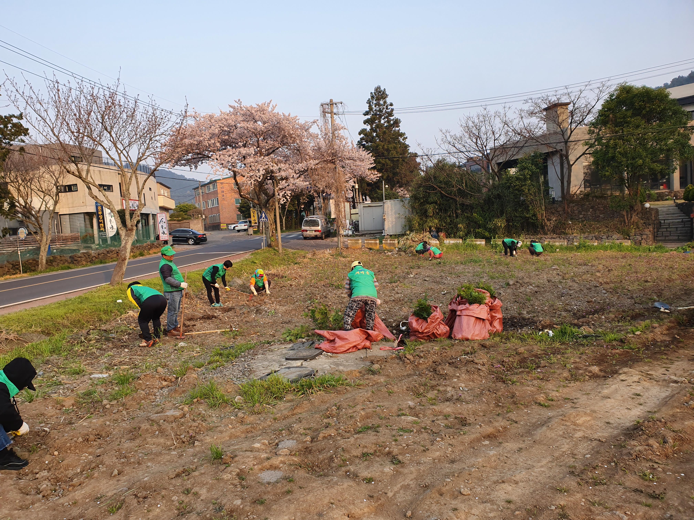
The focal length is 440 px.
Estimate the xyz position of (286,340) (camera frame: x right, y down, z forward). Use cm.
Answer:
(-108, 144, 785)

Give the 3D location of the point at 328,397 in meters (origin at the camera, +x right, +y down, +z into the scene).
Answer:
(-0.22, 1.60, 5.15)

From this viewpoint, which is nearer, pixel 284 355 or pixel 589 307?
pixel 284 355

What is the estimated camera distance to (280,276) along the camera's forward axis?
14.8 m

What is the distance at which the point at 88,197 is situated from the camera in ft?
112

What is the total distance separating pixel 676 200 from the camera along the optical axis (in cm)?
2486

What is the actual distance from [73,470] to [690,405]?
5.52m

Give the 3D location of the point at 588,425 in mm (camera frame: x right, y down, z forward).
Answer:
(2131, 1461, 3908)

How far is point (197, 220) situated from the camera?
161 ft

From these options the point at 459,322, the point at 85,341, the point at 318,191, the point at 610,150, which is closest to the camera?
the point at 459,322

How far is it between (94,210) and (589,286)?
117ft

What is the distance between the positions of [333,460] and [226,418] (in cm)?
169

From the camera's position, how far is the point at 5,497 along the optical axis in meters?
3.42

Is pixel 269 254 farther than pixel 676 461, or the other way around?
pixel 269 254

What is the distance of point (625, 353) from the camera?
579 cm

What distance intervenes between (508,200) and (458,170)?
3232 millimetres

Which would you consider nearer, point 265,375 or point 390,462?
point 390,462

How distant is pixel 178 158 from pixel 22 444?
18829 millimetres

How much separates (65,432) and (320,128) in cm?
2313

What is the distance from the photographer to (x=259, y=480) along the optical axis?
346 cm

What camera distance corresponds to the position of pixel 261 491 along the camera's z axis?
3299mm

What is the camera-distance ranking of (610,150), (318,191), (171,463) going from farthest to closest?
(318,191), (610,150), (171,463)

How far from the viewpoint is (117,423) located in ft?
15.9
